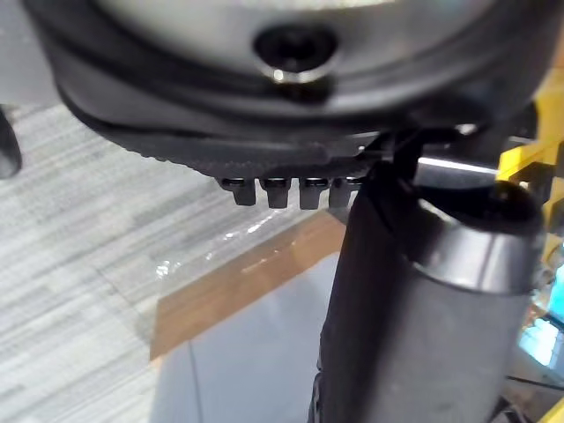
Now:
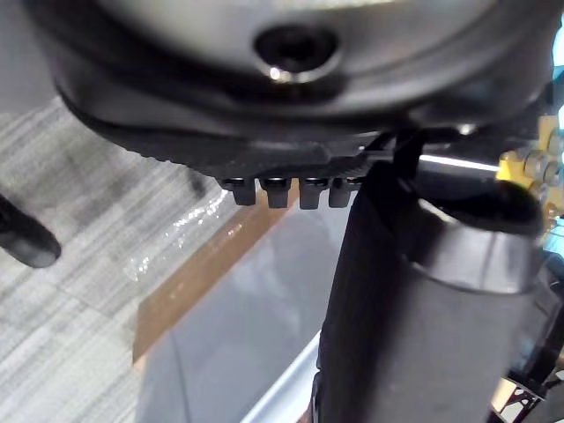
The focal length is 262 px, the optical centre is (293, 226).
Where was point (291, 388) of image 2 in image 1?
out of view
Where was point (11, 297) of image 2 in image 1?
[58, 270]
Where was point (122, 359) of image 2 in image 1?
[128, 342]
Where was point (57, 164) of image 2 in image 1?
[135, 176]
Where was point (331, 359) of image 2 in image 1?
on the gripper
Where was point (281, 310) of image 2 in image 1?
[297, 361]
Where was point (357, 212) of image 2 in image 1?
on the gripper
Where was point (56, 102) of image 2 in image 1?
hidden
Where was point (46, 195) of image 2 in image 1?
[117, 197]
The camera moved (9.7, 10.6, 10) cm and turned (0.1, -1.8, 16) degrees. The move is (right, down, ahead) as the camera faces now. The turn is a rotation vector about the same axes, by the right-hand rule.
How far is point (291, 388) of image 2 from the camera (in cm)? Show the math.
Same point in image 1: out of view, so can't triangulate
Estimated depth ≈ 24.3 cm
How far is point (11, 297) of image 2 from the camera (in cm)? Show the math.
Same point in image 1: (58, 270)
Lens distortion: too large to triangulate
Estimated depth ≈ 52.5 cm
